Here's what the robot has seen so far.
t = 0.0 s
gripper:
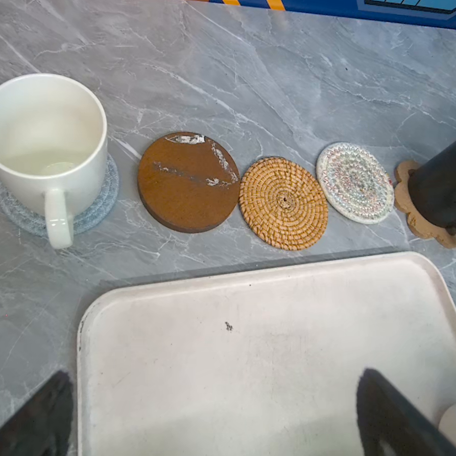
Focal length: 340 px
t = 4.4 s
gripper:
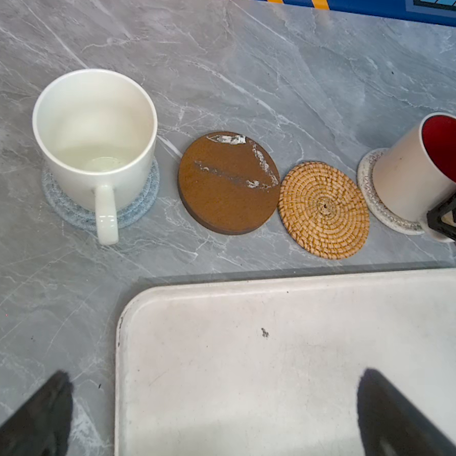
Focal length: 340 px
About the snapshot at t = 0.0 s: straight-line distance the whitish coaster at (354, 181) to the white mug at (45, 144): 34.4 centimetres
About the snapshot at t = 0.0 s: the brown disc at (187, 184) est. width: 10.8 centimetres
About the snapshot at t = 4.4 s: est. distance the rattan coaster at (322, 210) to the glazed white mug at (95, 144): 24.0 centimetres
